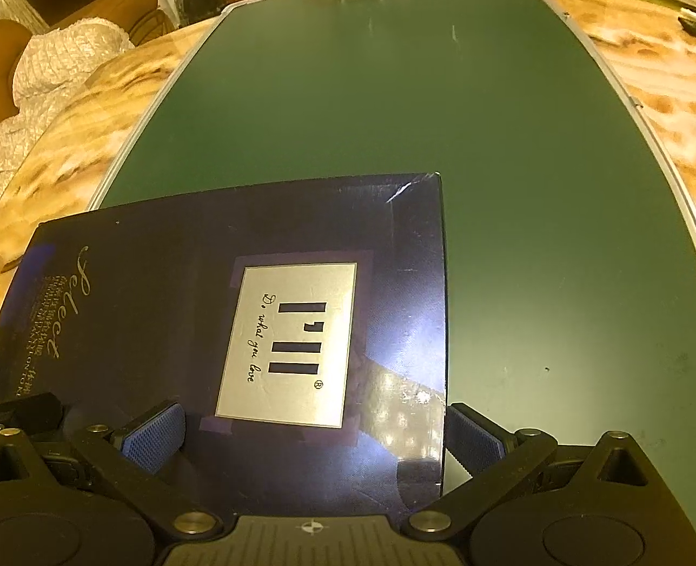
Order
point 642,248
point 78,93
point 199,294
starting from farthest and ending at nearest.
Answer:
point 78,93 > point 642,248 > point 199,294

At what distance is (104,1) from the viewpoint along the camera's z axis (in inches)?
40.46

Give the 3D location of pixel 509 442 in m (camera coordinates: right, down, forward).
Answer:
(0.041, 0.039, 0.089)

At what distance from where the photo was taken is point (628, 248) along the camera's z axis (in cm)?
22.8

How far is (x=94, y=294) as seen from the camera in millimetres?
157

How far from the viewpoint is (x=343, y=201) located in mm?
155

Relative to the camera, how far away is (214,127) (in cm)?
38.5

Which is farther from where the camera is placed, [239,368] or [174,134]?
[174,134]

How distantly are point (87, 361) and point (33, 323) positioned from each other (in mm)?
52

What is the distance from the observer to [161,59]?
594mm

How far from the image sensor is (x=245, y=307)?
5.57 inches

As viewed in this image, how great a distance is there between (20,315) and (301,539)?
0.664 ft

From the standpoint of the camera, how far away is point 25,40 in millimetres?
1086

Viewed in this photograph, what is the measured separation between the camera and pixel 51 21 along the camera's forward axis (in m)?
1.64

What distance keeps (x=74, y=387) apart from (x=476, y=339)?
206mm

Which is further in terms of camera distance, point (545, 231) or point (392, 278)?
point (545, 231)

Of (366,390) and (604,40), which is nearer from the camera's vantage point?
(366,390)

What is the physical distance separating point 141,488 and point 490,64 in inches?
17.54

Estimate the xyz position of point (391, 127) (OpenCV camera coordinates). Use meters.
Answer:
(0.039, -0.133, 0.328)

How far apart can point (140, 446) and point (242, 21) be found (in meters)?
0.69

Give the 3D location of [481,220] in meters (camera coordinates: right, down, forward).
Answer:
(0.090, -0.043, 0.261)

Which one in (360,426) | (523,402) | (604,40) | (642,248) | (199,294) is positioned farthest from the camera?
(604,40)

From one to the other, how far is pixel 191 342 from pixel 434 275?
0.296ft
